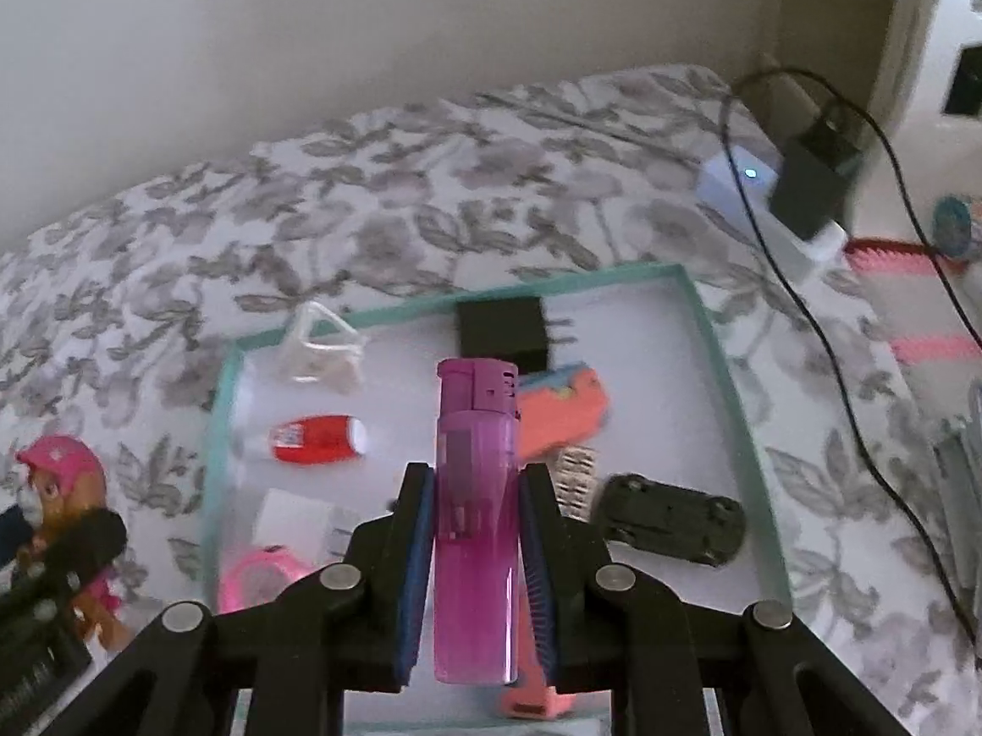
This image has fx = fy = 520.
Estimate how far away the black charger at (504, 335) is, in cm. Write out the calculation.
Physical size ≈ 4.8 cm
Opposite edges: (458, 340), (546, 332)
Size in the image = √((546 − 458)² + (340 − 332)²) = 88 px
Distance = focal length × physical size ÷ size in the image = 520 × 4.8 ÷ 88 = 28.4 cm
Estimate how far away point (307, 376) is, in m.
0.309
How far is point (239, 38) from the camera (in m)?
0.441
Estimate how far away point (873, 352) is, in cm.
26.6
